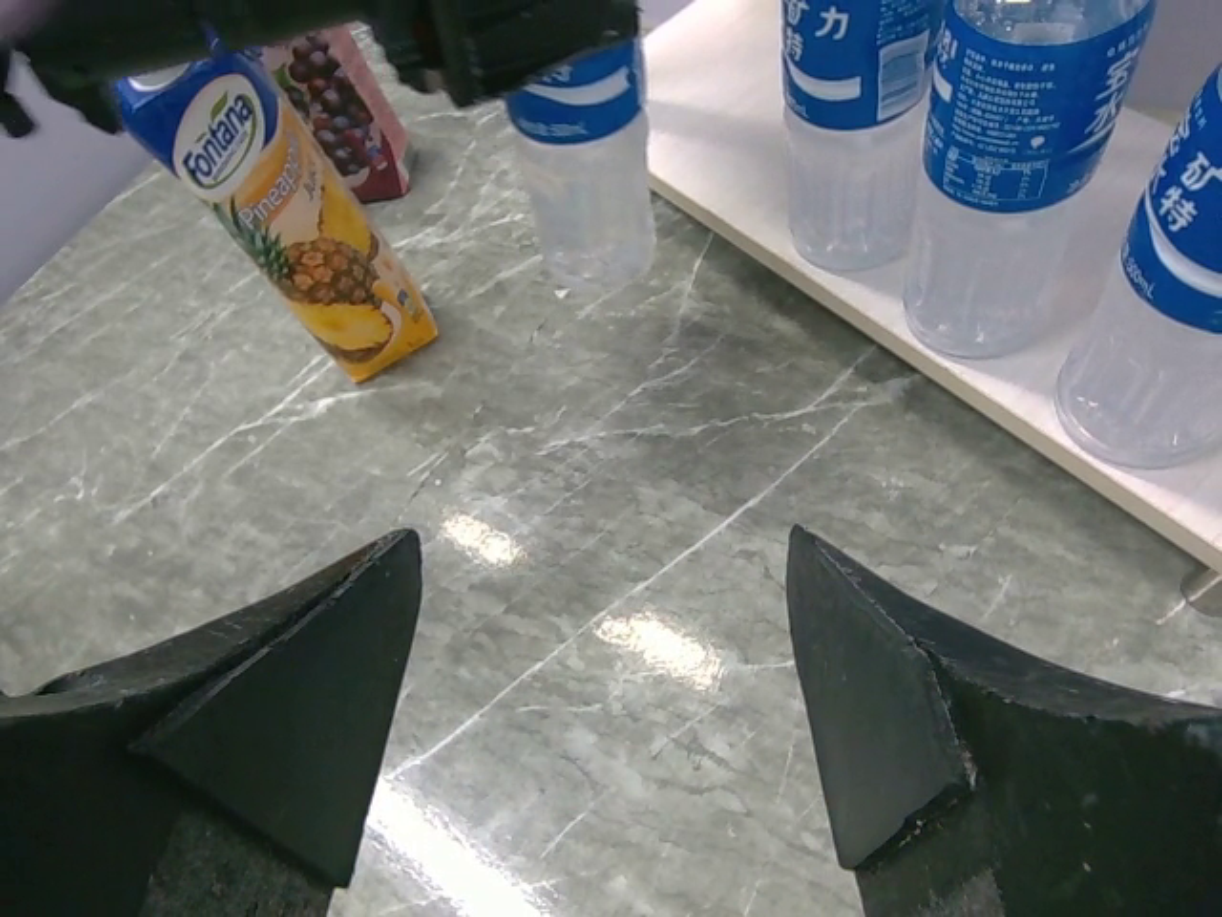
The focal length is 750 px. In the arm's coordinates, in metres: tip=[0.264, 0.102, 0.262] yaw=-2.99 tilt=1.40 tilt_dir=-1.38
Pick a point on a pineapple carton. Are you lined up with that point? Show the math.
Pineapple carton: at (214, 119)
Where the gripper would land, going straight down: (736, 750)
Error right in the picture ≈ -0.213 m
Error up in the picture ≈ 0.264 m
Picture right, in the arm's axes = (cos(yaw), sin(yaw)) = (cos(-2.99), sin(-2.99)) = (-0.989, -0.151)
Picture up, in the arm's axes = (-sin(yaw), cos(yaw)) = (0.151, -0.989)
Move = error right * picture right + error up * picture up = -0.213 * (-0.989, -0.151) + 0.264 * (0.151, -0.989) = (0.251, -0.229) m
New position = tip + move = (0.264, 0.102) + (0.251, -0.229) = (0.515, -0.127) m
Distance to move = sqrt(0.251^2 + (-0.229)^2) = 0.340 m
Lined up (within 0.02 m)? 0.340 >= 0.02, so no
